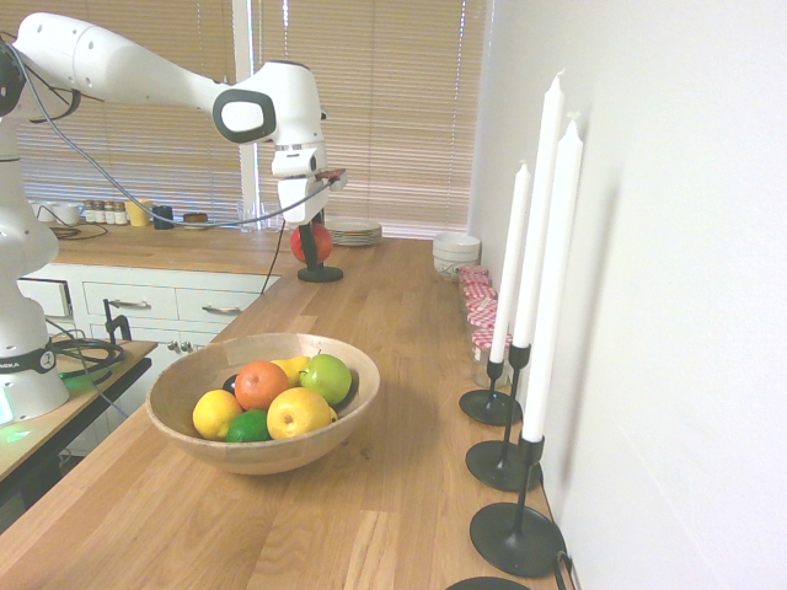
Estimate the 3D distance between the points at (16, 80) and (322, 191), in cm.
50.0
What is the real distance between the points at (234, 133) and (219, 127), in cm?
3.0
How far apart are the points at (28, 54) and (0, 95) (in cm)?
8.0
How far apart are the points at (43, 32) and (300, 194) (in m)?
0.468
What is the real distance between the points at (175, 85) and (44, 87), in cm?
20.3
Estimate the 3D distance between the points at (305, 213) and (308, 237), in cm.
7.6
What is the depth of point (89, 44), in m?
0.752
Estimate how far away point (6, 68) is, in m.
0.733
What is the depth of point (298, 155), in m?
0.788
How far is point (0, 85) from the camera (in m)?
0.732
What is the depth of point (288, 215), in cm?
78.2
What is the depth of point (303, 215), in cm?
78.0
